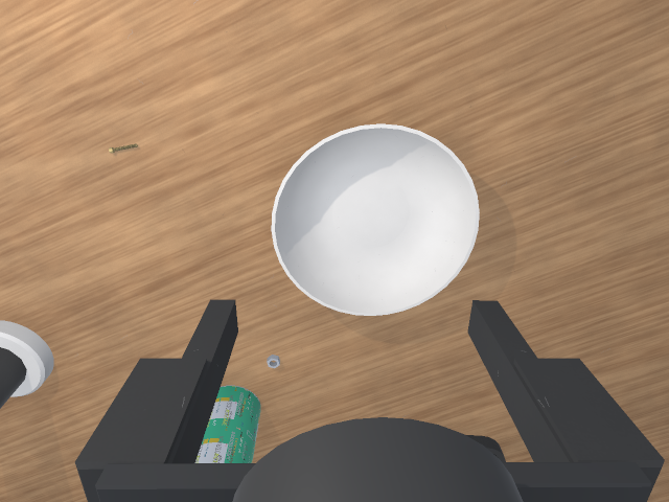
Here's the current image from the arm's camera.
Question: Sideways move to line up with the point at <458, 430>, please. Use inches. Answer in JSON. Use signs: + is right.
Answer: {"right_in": 5.9}

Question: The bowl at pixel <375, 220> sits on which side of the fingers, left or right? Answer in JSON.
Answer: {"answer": "right"}

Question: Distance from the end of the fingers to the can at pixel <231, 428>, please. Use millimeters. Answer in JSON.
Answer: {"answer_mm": 337}

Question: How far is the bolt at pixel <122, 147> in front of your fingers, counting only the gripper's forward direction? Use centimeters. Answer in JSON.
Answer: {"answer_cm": 23.5}

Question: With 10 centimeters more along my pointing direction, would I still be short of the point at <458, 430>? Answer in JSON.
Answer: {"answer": true}

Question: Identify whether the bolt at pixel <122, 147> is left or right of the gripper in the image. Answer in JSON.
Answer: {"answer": "left"}

